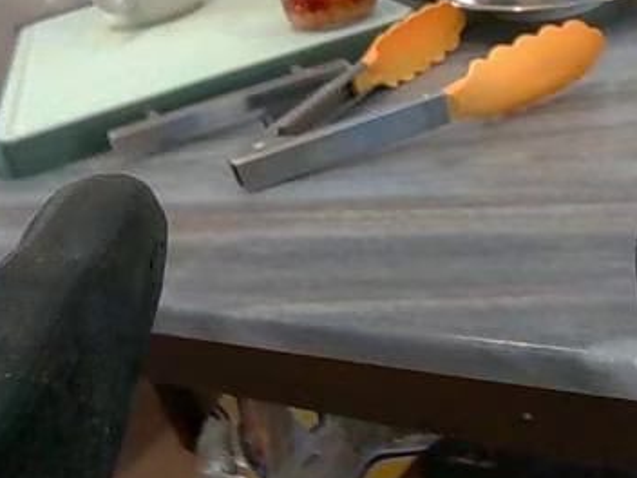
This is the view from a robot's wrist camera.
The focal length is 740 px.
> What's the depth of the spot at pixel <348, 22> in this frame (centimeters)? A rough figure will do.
roughly 47 cm
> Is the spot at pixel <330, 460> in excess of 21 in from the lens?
yep
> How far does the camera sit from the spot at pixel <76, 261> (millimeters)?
roughly 77 mm
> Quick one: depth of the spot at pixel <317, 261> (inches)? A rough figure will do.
roughly 11 in
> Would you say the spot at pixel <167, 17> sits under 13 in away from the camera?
nope
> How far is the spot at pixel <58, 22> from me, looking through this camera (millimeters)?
roughly 699 mm
